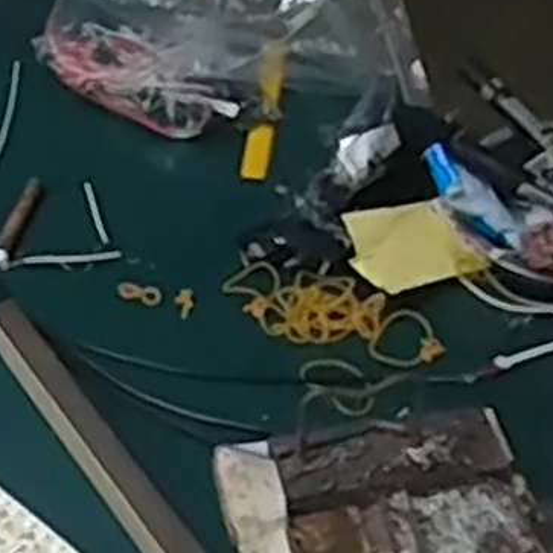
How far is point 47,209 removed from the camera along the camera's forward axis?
687 mm

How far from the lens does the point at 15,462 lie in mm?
561

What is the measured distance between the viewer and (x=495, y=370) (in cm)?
60.9

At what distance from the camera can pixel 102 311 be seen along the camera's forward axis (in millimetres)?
636

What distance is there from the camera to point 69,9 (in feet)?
2.623

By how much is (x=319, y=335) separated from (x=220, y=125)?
0.662ft

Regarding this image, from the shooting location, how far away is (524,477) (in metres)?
0.559

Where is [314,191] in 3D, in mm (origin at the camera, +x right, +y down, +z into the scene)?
(22, -50, 655)

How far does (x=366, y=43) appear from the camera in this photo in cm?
81.1

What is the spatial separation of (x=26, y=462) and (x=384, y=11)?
437 mm

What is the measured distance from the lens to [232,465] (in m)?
0.560

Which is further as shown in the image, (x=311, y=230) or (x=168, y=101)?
(x=168, y=101)

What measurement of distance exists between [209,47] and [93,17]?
0.090 m

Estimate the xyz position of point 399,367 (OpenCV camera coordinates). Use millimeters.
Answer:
(66, 49, 608)

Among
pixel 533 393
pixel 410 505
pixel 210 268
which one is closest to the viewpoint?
pixel 410 505

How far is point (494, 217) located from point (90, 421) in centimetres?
25.4

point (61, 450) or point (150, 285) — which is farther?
point (150, 285)

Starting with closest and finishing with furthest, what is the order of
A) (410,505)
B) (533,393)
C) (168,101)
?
(410,505), (533,393), (168,101)

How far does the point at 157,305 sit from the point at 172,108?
17.0 centimetres

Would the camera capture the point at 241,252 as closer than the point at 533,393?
No

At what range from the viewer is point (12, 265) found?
0.657 meters

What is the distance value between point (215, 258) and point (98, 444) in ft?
0.559

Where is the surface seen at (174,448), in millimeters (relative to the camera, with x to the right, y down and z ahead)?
(-53, 90, 579)
